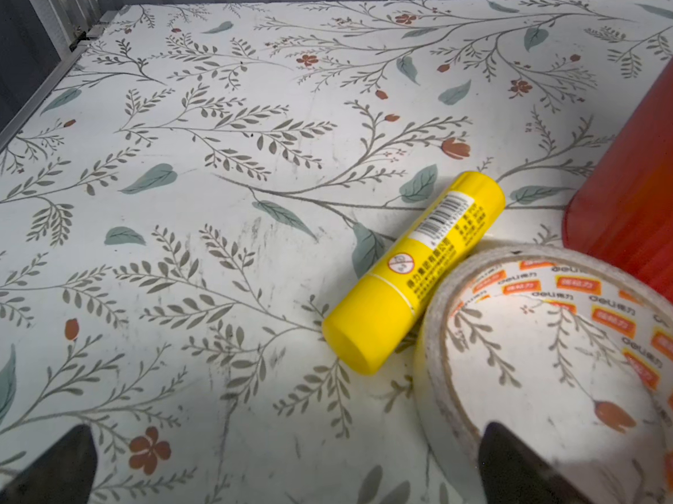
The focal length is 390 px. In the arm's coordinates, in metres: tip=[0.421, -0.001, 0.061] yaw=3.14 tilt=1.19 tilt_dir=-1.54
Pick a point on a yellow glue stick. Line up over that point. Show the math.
Yellow glue stick: pixel (414, 272)
Spot straight below the gripper: (297, 488)
Error right in the picture ≈ 0.048 m
Error up in the picture ≈ 0.059 m
Picture right, in the arm's axes = (cos(yaw), sin(yaw)) = (cos(3.14), sin(3.14)) = (-1.000, 0.002)
Picture up, in the arm's axes = (-sin(yaw), cos(yaw)) = (-0.002, -1.000)
Move = error right × picture right + error up × picture up = 0.048 × (-1.000, 0.002) + 0.059 × (-0.002, -1.000) = (-0.048, -0.059) m
Goal = tip + move = (0.421, -0.001) + (-0.048, -0.059) = (0.373, -0.060) m
Length of the move = √((-0.048)² + (-0.059)²) = 0.076 m
Lined up already (within 0.02 m)? 0.076 ≥ 0.02, so no
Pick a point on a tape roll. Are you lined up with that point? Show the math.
Tape roll: pixel (665, 358)
Spot straight below the gripper: (297, 488)
Error right in the picture ≈ 0.127 m
Error up in the picture ≈ 0.029 m
Picture right, in the arm's axes = (cos(yaw), sin(yaw)) = (cos(3.14), sin(3.14)) = (-1.000, 0.002)
Picture up, in the arm's axes = (-sin(yaw), cos(yaw)) = (-0.002, -1.000)
Move = error right × picture right + error up × picture up = 0.127 × (-1.000, 0.002) + 0.029 × (-0.002, -1.000) = (-0.127, -0.029) m
Goal = tip + move = (0.421, -0.001) + (-0.127, -0.029) = (0.294, -0.030) m
Length of the move = √((-0.127)² + (-0.029)²) = 0.130 m
Lined up (within 0.02 m)? 0.130 ≥ 0.02, so no
